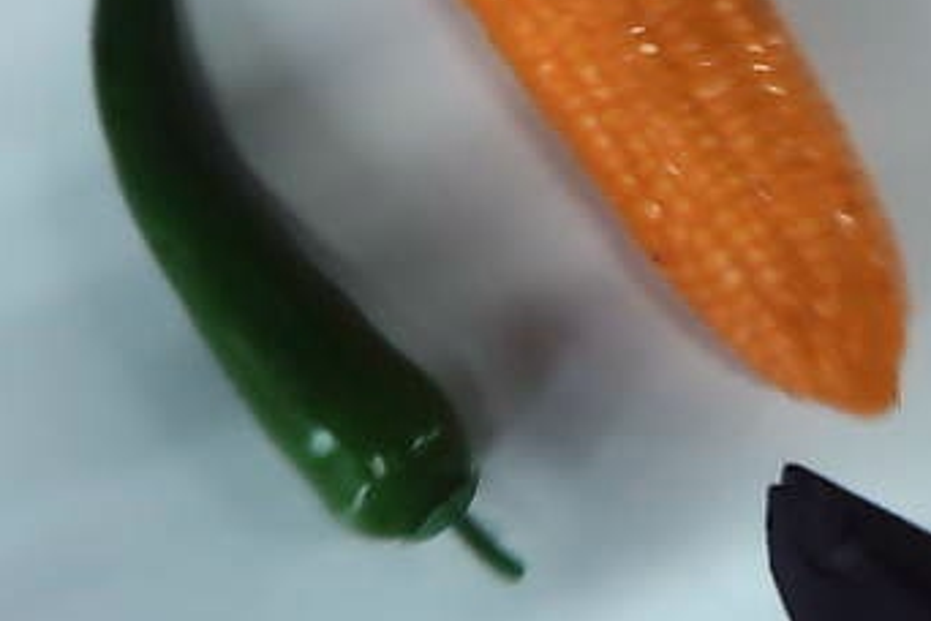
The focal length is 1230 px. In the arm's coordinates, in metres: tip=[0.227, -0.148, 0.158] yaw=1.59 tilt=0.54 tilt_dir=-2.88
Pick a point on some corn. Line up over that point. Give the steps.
Corn: pixel (668, 96)
Spot straight below the gripper: (437, 493)
Offset right in the picture ≈ 0.043 m
Offset up in the picture ≈ 0.068 m
Picture right, in the arm's axes = (cos(yaw), sin(yaw)) = (cos(1.59), sin(1.59)) = (-0.019, 1.000)
Picture up, in the arm's axes = (-sin(yaw), cos(yaw)) = (-1.000, -0.019)
Move = offset right × picture right + offset up × picture up = 0.043 × (-0.019, 1.000) + 0.068 × (-1.000, -0.019) = (-0.069, 0.042) m
Goal = tip + move = (0.227, -0.148) + (-0.069, 0.042) = (0.158, -0.106) m
Length of the move = √((-0.069)² + 0.042²) = 0.081 m
Lined up to begin with (within 0.02 m)? 0.081 ≥ 0.02, so no
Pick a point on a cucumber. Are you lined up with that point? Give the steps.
Cucumber: pixel (259, 262)
Spot straight below the gripper: (437, 493)
Offset right in the picture ≈ -0.033 m
Offset up in the picture ≈ 0.044 m
Picture right, in the arm's axes = (cos(yaw), sin(yaw)) = (cos(1.59), sin(1.59)) = (-0.019, 1.000)
Picture up, in the arm's axes = (-sin(yaw), cos(yaw)) = (-1.000, -0.019)
Move = offset right × picture right + offset up × picture up = -0.033 × (-0.019, 1.000) + 0.044 × (-1.000, -0.019) = (-0.043, -0.034) m
Goal = tip + move = (0.227, -0.148) + (-0.043, -0.034) = (0.184, -0.182) m
Length of the move = √((-0.043)² + (-0.034)²) = 0.055 m
Lined up (within 0.02 m)? 0.055 ≥ 0.02, so no
